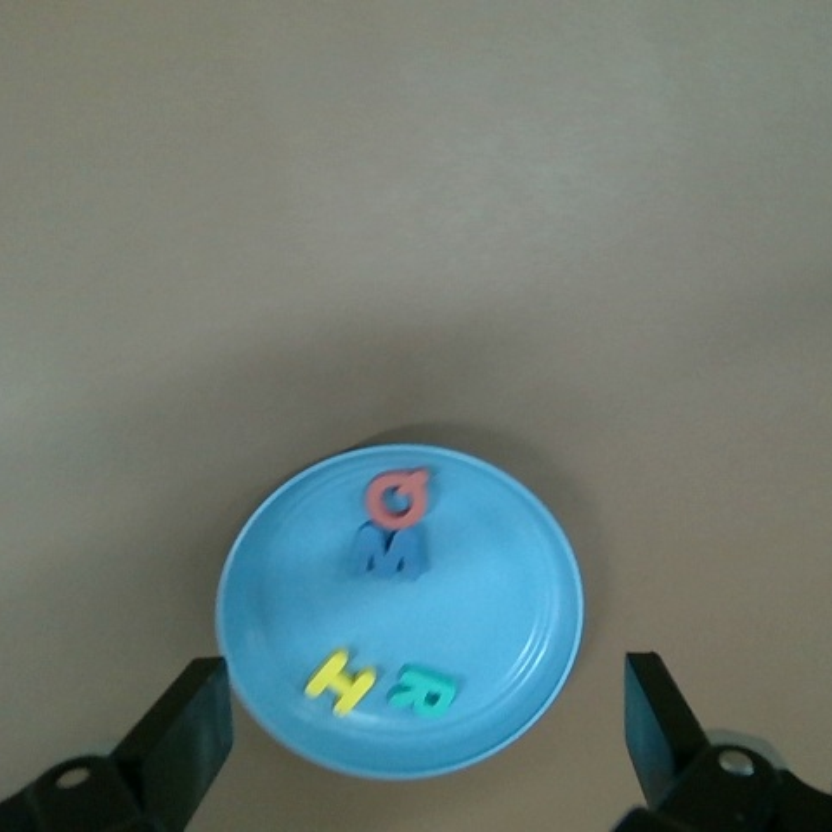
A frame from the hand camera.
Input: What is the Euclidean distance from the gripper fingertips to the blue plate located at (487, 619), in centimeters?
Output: 23.4
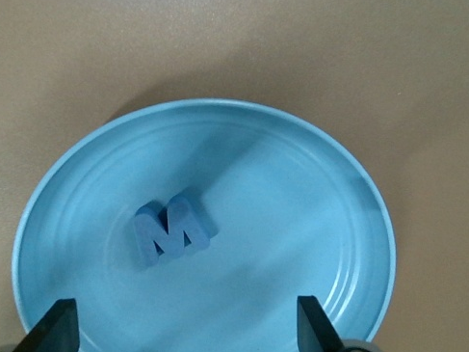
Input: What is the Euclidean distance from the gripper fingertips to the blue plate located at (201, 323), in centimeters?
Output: 7.0
